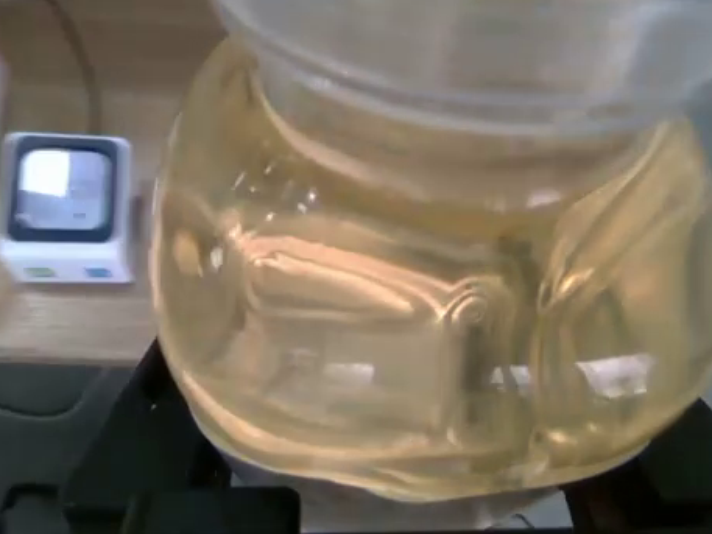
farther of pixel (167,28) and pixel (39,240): pixel (167,28)
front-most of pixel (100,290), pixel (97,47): pixel (100,290)
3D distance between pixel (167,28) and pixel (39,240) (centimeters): 29.7
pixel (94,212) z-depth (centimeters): 41.3
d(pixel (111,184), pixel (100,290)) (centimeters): 9.8
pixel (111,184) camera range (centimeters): 42.3
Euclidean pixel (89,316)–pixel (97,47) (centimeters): 29.5
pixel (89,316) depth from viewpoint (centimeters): 44.0
